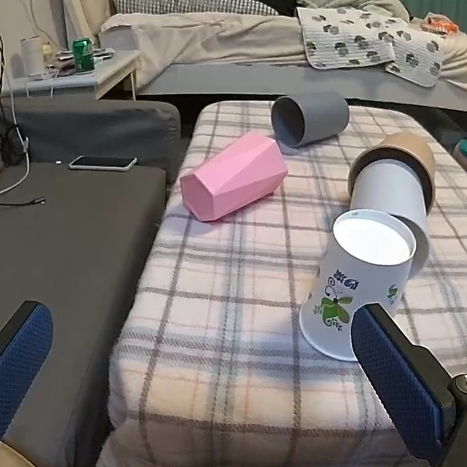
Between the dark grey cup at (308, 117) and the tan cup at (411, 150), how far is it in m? 0.183
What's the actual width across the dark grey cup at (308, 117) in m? 0.068
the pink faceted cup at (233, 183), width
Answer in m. 0.058
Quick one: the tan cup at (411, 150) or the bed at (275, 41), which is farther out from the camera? bed
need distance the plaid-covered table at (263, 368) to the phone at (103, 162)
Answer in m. 0.785
